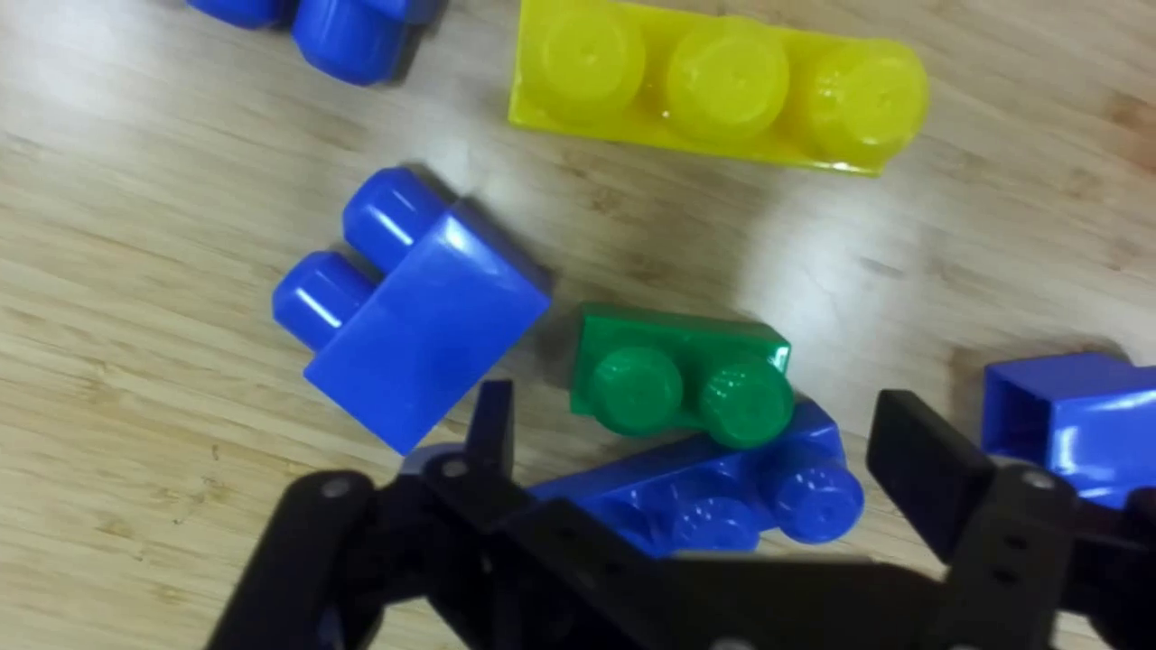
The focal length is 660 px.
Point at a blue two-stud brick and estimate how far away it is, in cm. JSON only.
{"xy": [433, 333], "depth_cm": 17.7}
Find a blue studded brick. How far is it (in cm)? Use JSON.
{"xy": [722, 497], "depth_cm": 19.2}
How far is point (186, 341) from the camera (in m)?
0.21
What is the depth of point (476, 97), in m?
0.19
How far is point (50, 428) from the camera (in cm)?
21.5
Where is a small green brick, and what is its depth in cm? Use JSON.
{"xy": [678, 361], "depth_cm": 19.1}
